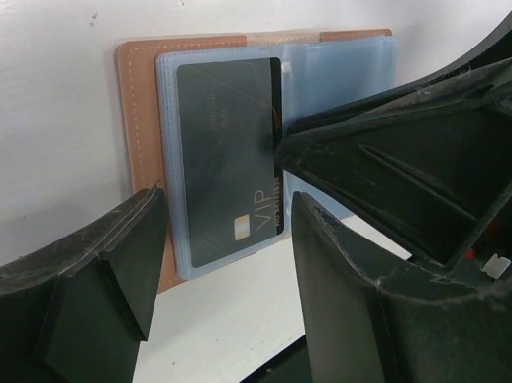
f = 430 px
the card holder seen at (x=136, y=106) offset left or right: Left: 36 mm.
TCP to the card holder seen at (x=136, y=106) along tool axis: 35 mm.
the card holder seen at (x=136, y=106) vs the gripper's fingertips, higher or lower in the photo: Higher.
